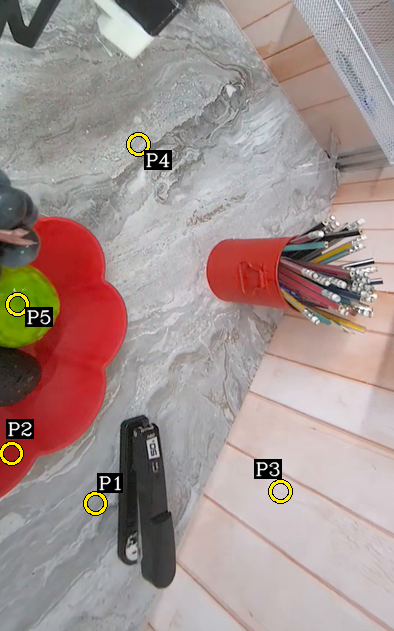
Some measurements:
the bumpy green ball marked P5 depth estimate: 31.5 cm
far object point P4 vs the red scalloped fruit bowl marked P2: point P4
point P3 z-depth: 54.3 cm
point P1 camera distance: 47.3 cm
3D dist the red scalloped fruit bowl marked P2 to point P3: 31.7 cm
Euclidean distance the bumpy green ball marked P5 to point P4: 24.5 cm
